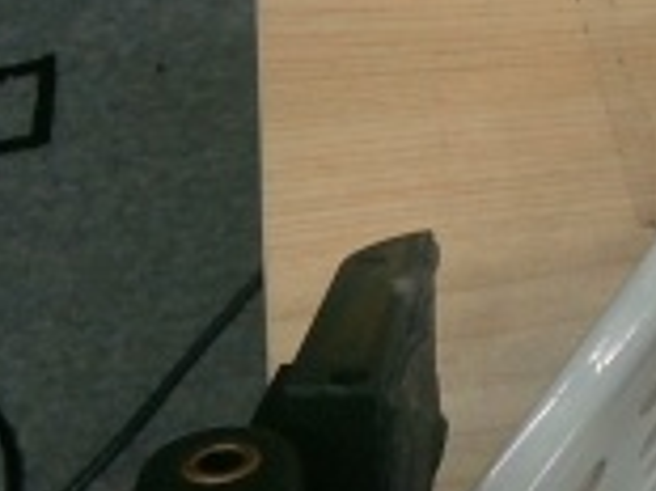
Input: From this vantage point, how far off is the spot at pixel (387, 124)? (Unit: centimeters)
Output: 21.0 cm
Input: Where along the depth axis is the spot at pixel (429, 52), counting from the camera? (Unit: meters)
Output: 0.217 m
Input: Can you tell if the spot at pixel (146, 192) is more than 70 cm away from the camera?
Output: yes
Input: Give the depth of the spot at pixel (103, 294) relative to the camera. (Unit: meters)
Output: 0.958 m
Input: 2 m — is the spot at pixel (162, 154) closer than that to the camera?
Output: yes
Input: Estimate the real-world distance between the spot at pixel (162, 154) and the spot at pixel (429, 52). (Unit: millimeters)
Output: 829 mm
